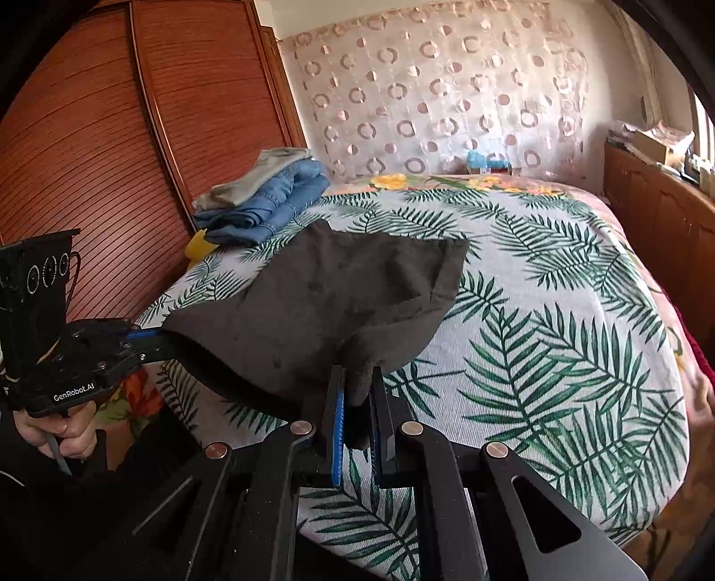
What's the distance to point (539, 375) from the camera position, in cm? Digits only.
16.2
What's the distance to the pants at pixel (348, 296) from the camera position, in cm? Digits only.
24.1
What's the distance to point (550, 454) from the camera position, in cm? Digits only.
11.9
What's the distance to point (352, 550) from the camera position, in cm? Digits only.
11.6
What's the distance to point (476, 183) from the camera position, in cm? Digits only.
120.2
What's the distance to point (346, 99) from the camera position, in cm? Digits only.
175.1
